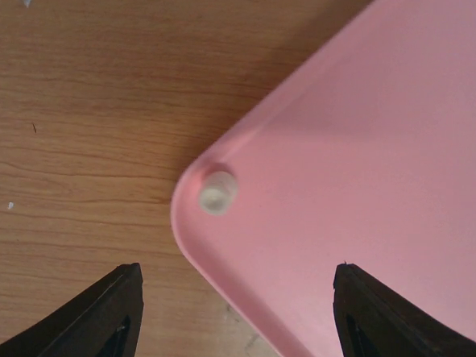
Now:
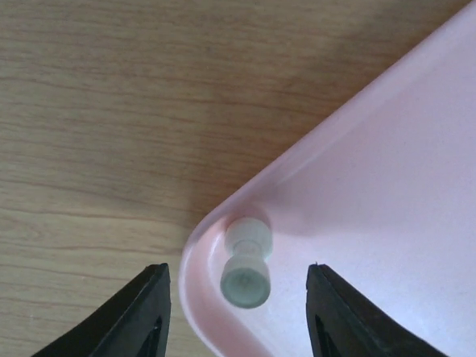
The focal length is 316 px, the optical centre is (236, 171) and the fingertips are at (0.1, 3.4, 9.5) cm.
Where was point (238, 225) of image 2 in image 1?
[210, 175]
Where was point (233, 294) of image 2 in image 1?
[208, 208]
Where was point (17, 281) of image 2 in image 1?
[50, 229]
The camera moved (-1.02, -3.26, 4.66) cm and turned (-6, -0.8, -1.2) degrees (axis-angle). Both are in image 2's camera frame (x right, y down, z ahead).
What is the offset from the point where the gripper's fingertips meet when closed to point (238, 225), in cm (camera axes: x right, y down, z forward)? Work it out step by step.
Same point in image 1: (210, 175)
Lens distortion: small
Corrected for the turn = (210, 175) rotated by (6, 0.8, 1.2) degrees = (215, 141)
Parallax in y = 141 - 225 = -84 px
Pixels from centre = 141 - 171 = -30 px
Depth = (focal length * move down - pixels from centre * move ahead) / parallax = (316 * (-3.26) - (-30) * 4.66) / (-84) = (-1030.16 - (-139.8)) / (-84) = -890.36 / (-84) = 10.6 cm
Right of the camera = (x - centre x) * depth / focal length = (238 - 236) * 10.6 / 316 = 0.1 cm
Down from the camera = (y - centre y) * depth / focal length = (225 - 171) * 10.6 / 316 = 1.8 cm
From the fingertips = (right, down, depth) - fingertips = (0.1, 1.8, 10.6) - (0.1, 3.4, 9.5) = (0.0, -1.6, 1.1) cm
Would closing now pinch that exact spot? no
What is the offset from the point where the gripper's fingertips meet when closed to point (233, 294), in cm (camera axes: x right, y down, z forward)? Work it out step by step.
Same point in image 1: (208, 208)
Lens distortion: small
Corrected for the turn = (208, 208) rotated by (6, 0.8, 1.2) degrees = (212, 174)
Parallax in y = 174 - 294 = -120 px
Pixels from centre = 174 - 171 = 3 px
Depth = (focal length * move down - pixels from centre * move ahead) / parallax = (316 * (-3.26) - 3 * 4.66) / (-120) = (-1030.16 - 13.98) / (-120) = -1044.14 / (-120) = 8.7 cm
Right of the camera = (x - centre x) * depth / focal length = (233 - 236) * 8.7 / 316 = -0.1 cm
Down from the camera = (y - centre y) * depth / focal length = (294 - 171) * 8.7 / 316 = 3.4 cm
From the fingertips = (right, down, depth) - fingertips = (-0.1, 3.4, 8.7) - (0.1, 3.4, 9.5) = (-0.2, 0.0, -0.8) cm
Would closing now pinch that exact spot? yes
